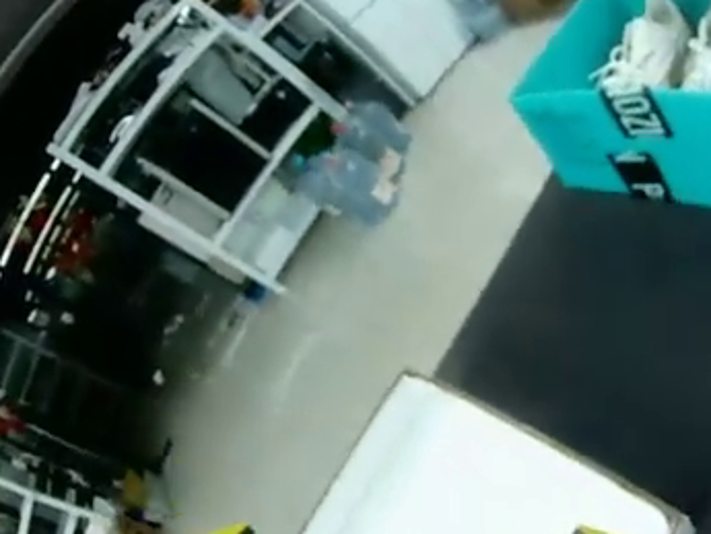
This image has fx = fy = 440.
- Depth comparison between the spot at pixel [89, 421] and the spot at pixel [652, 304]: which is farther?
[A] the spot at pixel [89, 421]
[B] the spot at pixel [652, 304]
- A
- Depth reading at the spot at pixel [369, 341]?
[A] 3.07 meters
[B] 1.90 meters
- B
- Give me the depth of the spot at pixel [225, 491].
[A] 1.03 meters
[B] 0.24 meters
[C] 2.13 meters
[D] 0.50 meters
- C
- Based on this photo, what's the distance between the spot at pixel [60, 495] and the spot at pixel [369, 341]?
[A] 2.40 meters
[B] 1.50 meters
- A
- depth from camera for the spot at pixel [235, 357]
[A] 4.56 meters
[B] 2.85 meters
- B
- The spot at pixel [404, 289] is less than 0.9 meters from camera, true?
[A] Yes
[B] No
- B
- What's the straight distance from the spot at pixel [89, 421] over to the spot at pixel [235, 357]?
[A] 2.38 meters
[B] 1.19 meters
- A
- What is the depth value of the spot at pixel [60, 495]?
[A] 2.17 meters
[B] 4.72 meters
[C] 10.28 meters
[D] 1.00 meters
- A
